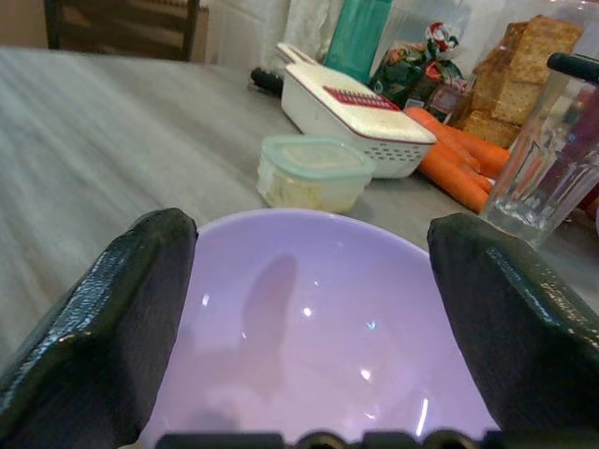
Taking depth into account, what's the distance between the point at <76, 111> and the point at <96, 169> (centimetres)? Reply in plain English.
Straight-line distance, the point at <76, 111> to the point at <96, 169>: 11.0 centimetres.
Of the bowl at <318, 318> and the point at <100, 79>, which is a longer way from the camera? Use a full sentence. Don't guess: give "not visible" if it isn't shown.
Comparing the bowl at <318, 318> with the point at <100, 79>, the object at greater depth is the point at <100, 79>.
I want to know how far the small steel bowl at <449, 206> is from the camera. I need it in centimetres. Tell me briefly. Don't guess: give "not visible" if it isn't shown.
not visible
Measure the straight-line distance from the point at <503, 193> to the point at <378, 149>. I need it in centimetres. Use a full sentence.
The point at <503, 193> and the point at <378, 149> are 12.1 centimetres apart.
